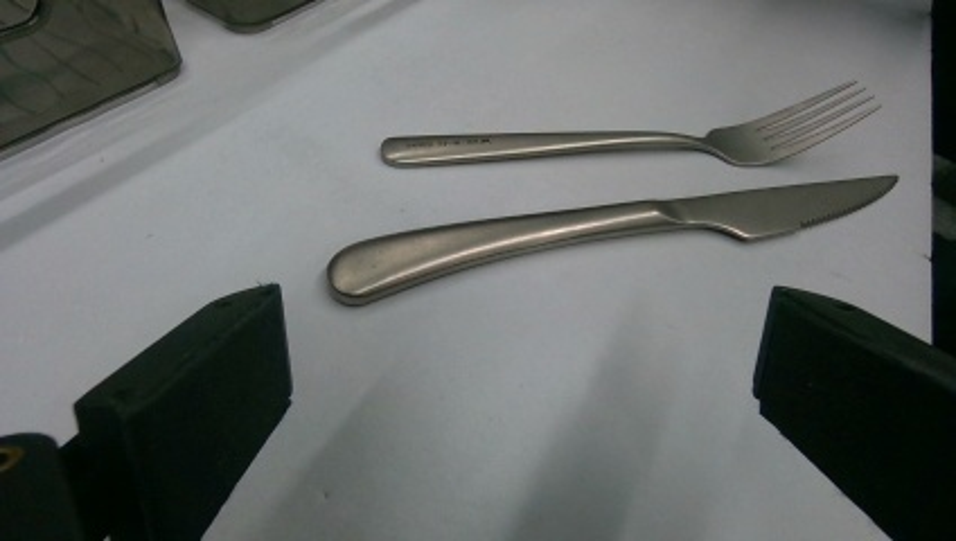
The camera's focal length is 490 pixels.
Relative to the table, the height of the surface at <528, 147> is 0 millimeters.
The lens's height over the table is 120 millimeters.
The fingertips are 25 millimeters off the table.
